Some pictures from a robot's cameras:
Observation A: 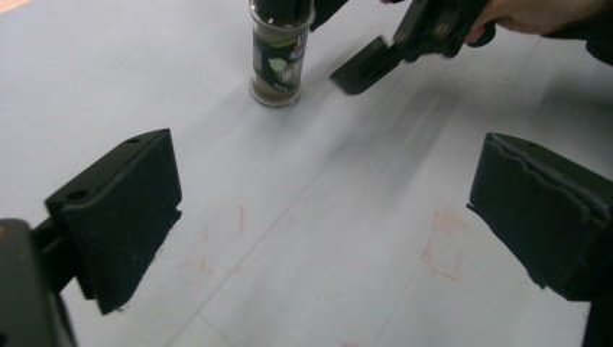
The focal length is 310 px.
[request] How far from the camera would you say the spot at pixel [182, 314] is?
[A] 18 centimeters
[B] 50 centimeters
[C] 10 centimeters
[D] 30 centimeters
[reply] A
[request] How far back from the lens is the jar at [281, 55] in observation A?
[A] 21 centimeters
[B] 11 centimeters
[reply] A
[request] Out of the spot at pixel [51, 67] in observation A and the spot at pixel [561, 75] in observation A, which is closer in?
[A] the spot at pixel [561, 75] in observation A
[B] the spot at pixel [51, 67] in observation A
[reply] B
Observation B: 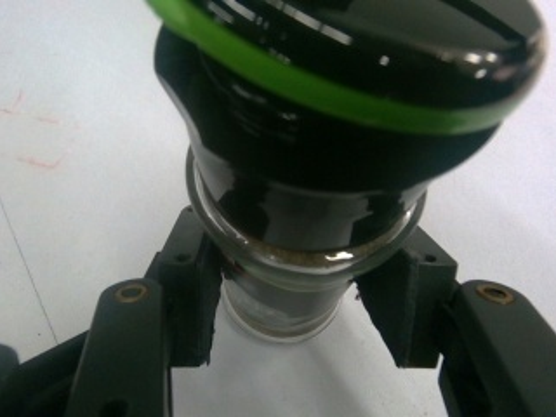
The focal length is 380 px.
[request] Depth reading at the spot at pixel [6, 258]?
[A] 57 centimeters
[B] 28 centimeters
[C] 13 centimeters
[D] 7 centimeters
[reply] C
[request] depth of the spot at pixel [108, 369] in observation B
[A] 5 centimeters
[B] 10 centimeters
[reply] A
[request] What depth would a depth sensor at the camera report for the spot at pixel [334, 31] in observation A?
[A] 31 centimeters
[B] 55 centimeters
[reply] A
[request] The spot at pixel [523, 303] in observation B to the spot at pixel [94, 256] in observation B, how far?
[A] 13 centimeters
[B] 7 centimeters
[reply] A
